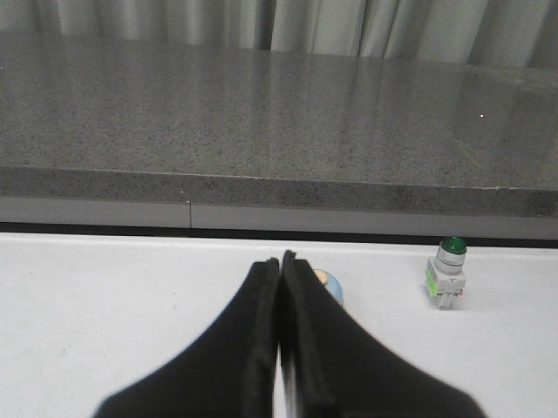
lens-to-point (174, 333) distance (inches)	16.6
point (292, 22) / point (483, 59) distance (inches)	21.7
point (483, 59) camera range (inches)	47.3
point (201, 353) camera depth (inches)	2.9
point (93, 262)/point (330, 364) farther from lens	point (93, 262)
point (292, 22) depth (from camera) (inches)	42.6
